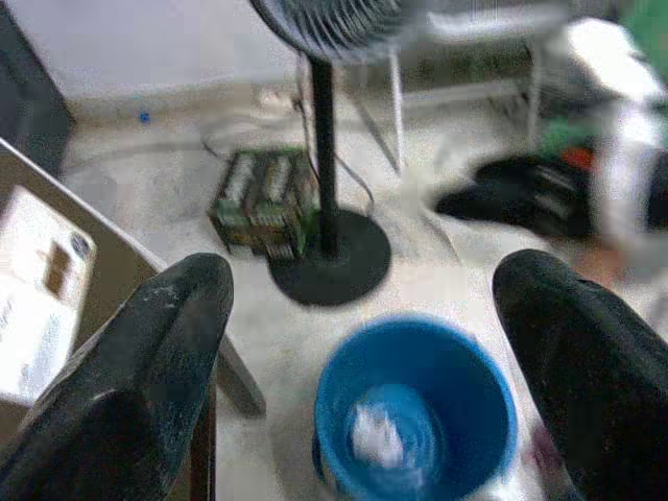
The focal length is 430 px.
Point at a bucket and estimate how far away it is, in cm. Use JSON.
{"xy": [451, 437], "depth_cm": 72.8}
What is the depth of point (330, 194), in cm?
82.9
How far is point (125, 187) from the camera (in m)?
1.11
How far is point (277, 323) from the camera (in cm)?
90.2
